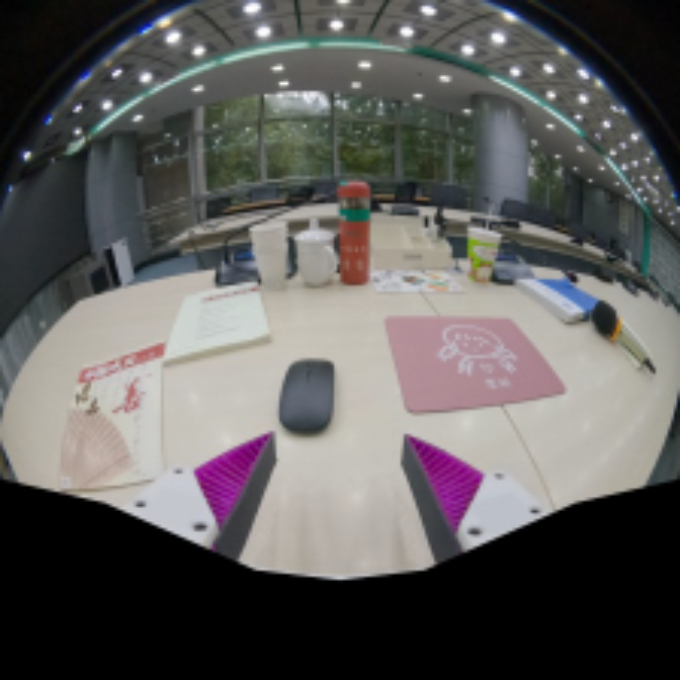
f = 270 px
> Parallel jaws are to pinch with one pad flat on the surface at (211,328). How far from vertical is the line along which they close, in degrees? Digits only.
0
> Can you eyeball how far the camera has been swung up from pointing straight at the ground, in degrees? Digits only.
56
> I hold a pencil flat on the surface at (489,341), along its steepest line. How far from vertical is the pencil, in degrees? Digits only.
89
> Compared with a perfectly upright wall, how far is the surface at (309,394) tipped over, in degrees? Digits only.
88
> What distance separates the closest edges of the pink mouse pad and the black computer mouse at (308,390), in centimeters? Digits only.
8.2
